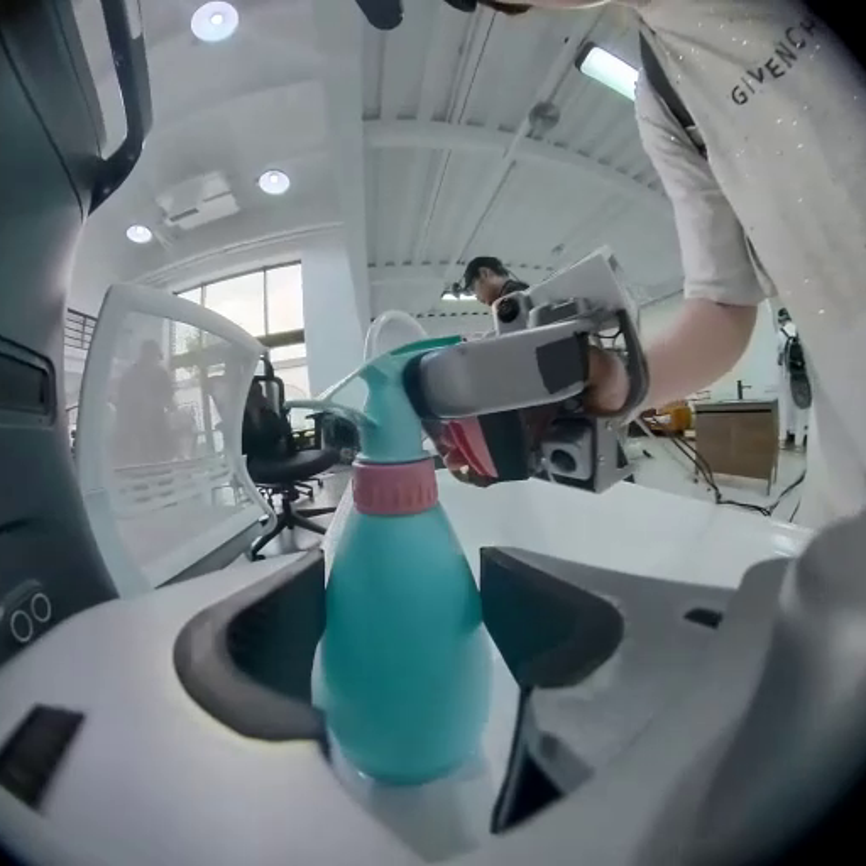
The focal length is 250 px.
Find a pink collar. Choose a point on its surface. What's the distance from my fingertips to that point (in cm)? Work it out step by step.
Where the fingertips would meet: pixel (415, 548), depth ≈ 11.0 cm
Pink collar: pixel (396, 486), depth ≈ 9.9 cm
Ahead = object depth - fingertip depth = 9.9 - 11.0 = -1.1 cm
Right of the fingertips ≈ -0.8 cm
Down from the fingertips ≈ -3.2 cm
Total distance = sqrt(ahead^2 + right^2 + down^2) = sqrt((-1.1)^2 + (-0.8)^2 + (-3.2)^2) = 3.5 cm
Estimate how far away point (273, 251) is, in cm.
413.1
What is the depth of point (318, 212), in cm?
352.2
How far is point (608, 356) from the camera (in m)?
0.113
